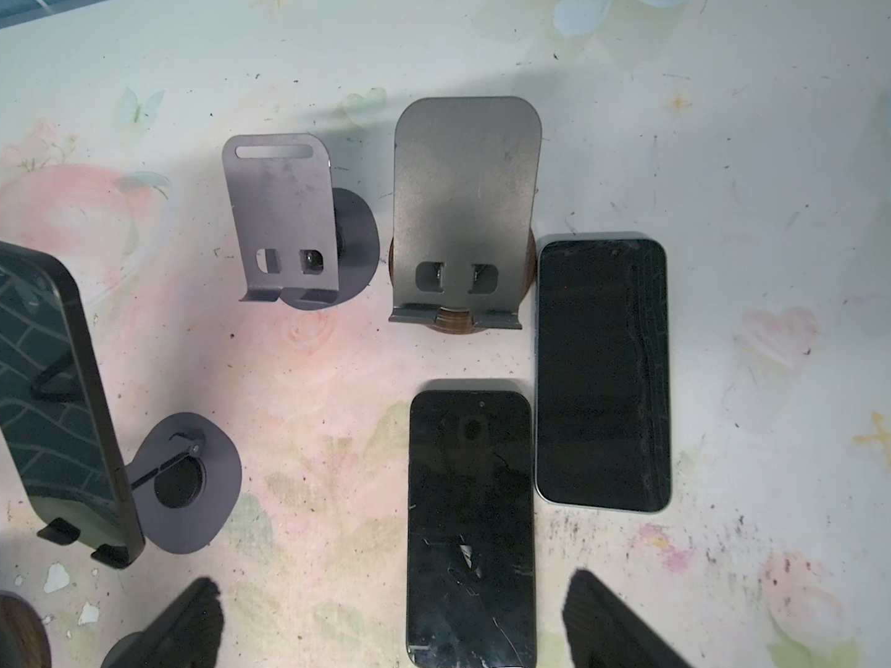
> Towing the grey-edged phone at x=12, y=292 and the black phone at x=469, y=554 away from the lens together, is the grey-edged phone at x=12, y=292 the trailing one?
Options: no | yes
yes
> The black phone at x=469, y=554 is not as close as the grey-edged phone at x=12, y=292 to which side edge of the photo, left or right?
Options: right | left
left
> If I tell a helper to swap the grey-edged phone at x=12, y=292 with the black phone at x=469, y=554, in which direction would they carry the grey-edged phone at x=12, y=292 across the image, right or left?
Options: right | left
right
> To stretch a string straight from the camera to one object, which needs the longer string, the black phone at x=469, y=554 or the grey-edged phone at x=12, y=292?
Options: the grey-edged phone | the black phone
the black phone
